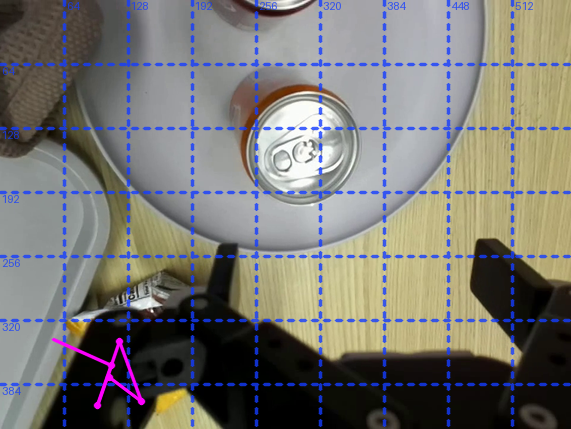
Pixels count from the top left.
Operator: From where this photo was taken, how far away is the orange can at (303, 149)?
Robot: That's 201 mm.
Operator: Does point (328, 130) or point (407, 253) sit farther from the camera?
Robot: Point (407, 253) is the more distant one.
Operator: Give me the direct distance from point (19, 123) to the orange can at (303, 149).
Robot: That's roughly 149 mm.
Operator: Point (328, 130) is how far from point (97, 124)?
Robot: 152 mm or so.
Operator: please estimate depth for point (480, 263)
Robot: I'd estimate 152 mm.
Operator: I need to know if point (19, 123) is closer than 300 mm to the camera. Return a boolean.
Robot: true
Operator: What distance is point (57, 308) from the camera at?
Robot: I'd estimate 305 mm.
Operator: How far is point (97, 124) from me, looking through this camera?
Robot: Somewhere near 266 mm.
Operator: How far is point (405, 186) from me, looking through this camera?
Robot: That's 327 mm.
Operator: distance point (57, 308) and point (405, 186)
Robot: I'd say 268 mm.
